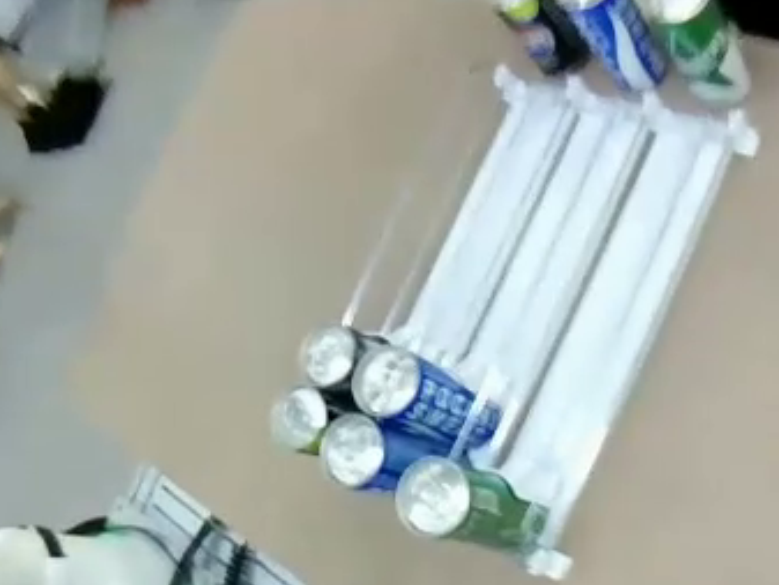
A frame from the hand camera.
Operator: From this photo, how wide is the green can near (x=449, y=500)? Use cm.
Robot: 4.4 cm
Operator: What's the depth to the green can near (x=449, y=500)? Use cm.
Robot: 52.8 cm
